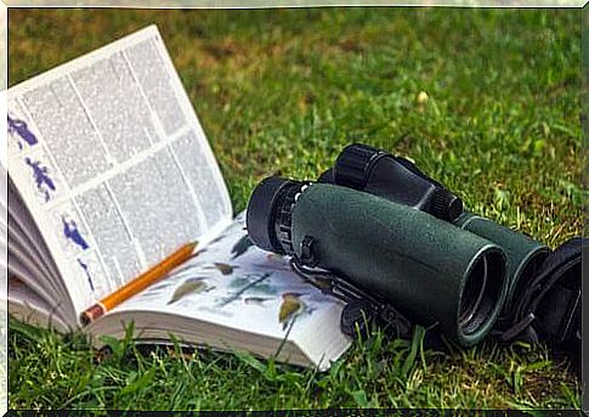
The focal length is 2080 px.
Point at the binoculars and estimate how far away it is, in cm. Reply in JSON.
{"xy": [409, 248], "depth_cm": 107.1}
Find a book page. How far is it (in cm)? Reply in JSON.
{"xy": [114, 164], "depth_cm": 121.0}
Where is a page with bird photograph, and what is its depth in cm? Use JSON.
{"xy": [236, 303], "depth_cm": 113.5}
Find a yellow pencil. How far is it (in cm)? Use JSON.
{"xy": [139, 283], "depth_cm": 118.7}
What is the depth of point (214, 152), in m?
1.269
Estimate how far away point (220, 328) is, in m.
1.118
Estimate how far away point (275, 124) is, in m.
1.307
